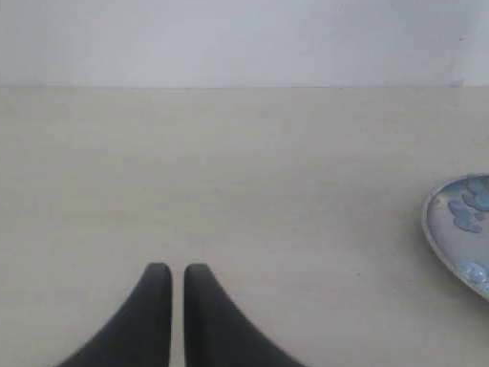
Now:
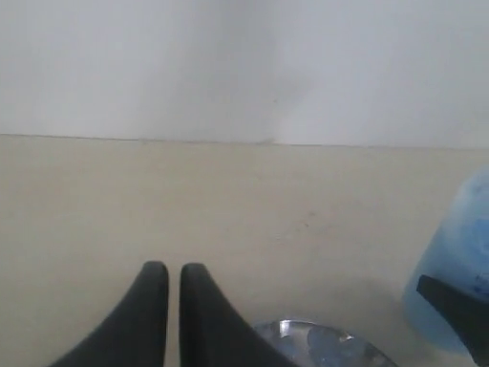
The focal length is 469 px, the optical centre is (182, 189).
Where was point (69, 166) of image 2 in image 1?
[285, 98]
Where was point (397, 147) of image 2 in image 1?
out of view
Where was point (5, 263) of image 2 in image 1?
[247, 142]
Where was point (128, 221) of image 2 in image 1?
[339, 126]
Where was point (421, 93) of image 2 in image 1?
out of view
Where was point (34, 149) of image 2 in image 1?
[257, 90]
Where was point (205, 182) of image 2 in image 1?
[405, 107]
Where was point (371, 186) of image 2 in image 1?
out of view
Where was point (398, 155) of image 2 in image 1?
out of view
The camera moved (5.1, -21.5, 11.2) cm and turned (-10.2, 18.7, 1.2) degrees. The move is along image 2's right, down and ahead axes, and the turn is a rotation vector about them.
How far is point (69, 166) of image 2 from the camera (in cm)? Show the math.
Match in image 1: (285, 98)
Lens distortion: small
Corrected for the turn = (285, 98) rotated by (10.2, -18.7, -1.2) degrees = (128, 8)
Shift in y = 8 - 166 = -158 px
Pixels from centre = 8 - 189 = -181 px
Depth = (focal length * move down - pixels from centre * move ahead) / shift = (469 * (-21.5) - (-181) * 11.2) / (-158) = (-10083.5 - (-2027.2)) / (-158) = -8056.3 / (-158) = 51.0 cm
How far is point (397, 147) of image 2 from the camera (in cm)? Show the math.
Match in image 1: out of view, so can't triangulate
Depth ≈ 64.0 cm
